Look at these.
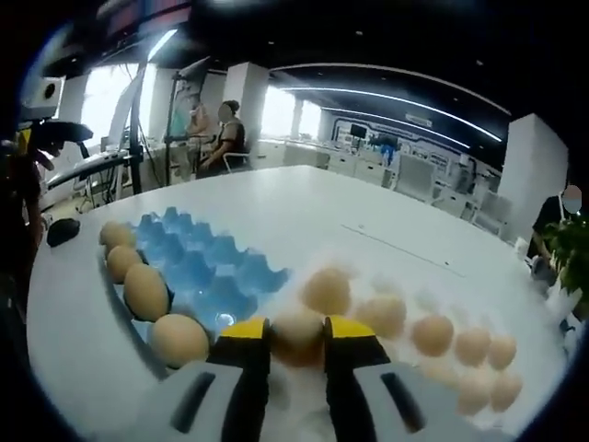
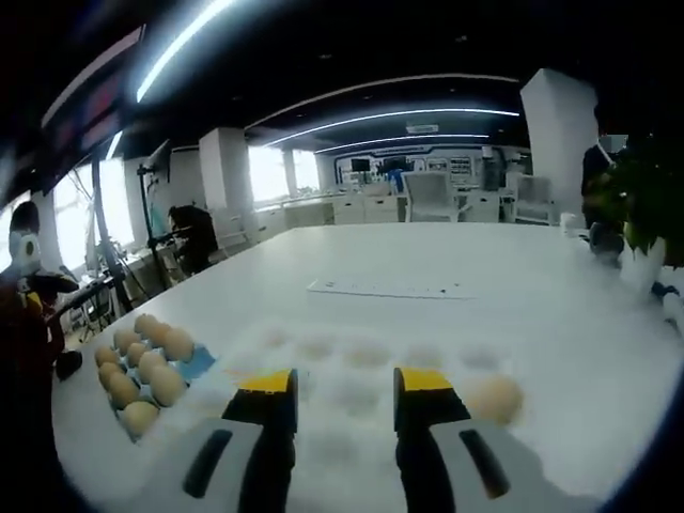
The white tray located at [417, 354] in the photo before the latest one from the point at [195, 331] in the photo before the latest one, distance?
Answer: 163 mm
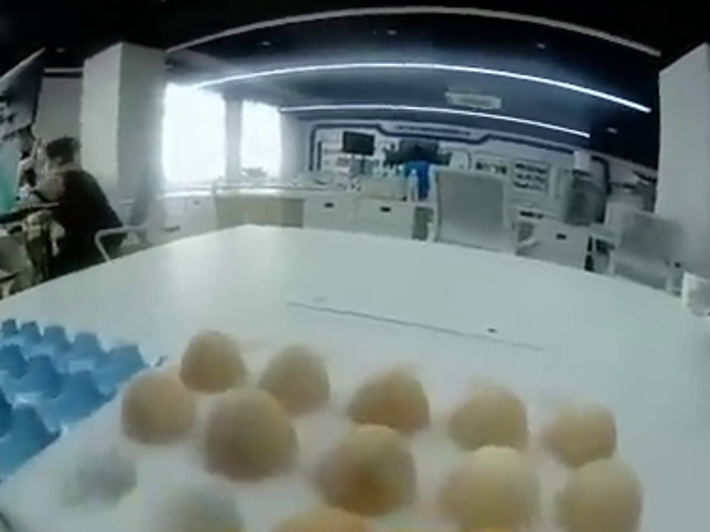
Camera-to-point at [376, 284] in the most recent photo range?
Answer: 554 mm
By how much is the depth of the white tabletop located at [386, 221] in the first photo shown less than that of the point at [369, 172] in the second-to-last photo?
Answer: 5244 mm
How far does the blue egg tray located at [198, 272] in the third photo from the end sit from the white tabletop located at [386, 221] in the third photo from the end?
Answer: 423 mm
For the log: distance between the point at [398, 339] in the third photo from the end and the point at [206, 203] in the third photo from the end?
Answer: 407 mm
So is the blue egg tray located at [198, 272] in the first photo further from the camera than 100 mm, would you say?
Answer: yep
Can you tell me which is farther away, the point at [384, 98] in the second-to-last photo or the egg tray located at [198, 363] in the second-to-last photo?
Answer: the point at [384, 98] in the second-to-last photo
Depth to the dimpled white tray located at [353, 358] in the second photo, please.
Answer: 192 mm
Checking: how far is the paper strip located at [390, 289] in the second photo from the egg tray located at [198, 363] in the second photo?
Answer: 306 mm
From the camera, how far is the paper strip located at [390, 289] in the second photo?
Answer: 370 mm
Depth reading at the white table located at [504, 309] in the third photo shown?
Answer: 490 mm
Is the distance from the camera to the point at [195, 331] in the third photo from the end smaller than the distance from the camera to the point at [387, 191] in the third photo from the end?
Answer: yep
